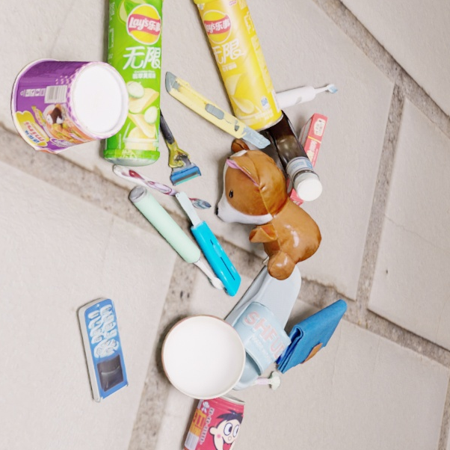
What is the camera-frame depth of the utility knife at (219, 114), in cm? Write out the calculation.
Opposite edges: (165, 79), (264, 148)
True span across the view ≈ 17.3 cm
Span in the image = √((264 - 165)² + (148 - 79)²) = 121 px
Focal length ≈ 690 px
Depth = focal length · true span / span in the image = 690 · 17.3 / 121 = 98.7 cm
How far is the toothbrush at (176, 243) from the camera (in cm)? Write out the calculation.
Opposite edges: (131, 188), (223, 289)
True span across the view ≈ 19.0 cm
Span in the image = √((223 - 131)² + (289 - 188)²) = 137 px
Depth = focal length · true span / span in the image = 690 · 19.0 / 137 = 95.7 cm
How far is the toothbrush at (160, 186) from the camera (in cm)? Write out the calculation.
Opposite edges: (112, 167), (210, 207)
True span across the view ≈ 14.5 cm
Span in the image = √((210 - 112)² + (207 - 167)²) = 106 px
Depth = focal length · true span / span in the image = 690 · 14.5 / 106 = 94.4 cm
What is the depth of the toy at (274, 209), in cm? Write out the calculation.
Opposite edges: (225, 158), (312, 256)
True span across the view ≈ 19.3 cm
Span in the image = √((312 - 225)² + (256 - 158)²) = 131 px
Depth = focal length · true span / span in the image = 690 · 19.3 / 131 = 101.7 cm
